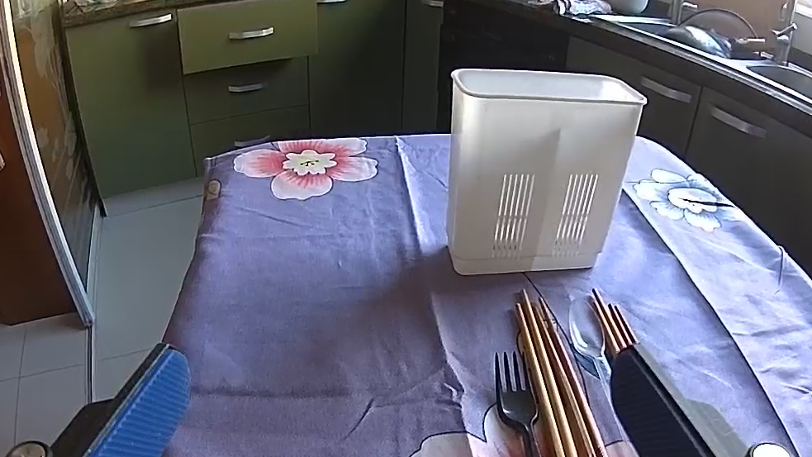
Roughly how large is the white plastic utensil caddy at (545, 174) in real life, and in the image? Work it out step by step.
True size ~ 16.3 cm
Edge pixels: (542, 270), (549, 71)
Size in the image = sqrt((549 - 542)**2 + (270 - 71)**2) = 199 px
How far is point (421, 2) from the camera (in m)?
1.74
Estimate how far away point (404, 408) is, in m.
0.30
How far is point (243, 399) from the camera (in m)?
0.30
